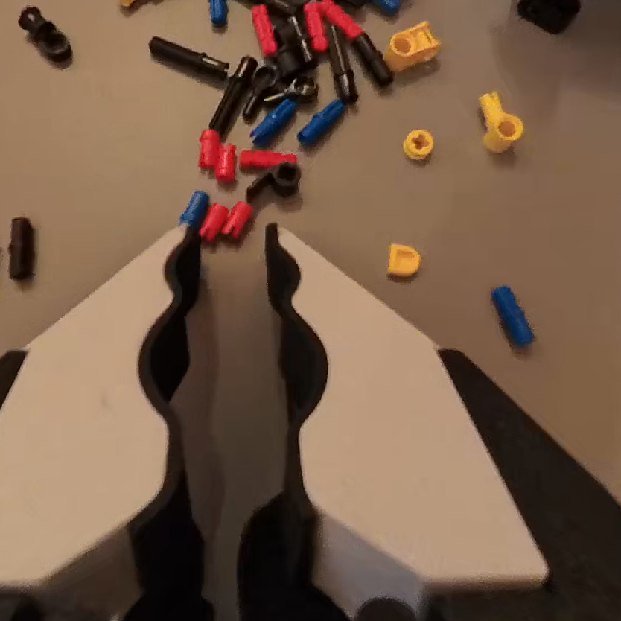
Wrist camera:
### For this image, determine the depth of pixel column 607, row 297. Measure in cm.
Somewhere near 17.0 cm.

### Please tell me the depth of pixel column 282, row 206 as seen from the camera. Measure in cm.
16.3 cm from the camera.

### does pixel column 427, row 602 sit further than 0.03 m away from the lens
yep

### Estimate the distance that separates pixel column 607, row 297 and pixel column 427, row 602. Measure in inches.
It comes to 5.0 in.

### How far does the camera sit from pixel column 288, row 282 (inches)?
4.7 in.

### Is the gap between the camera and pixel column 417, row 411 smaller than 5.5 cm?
nope

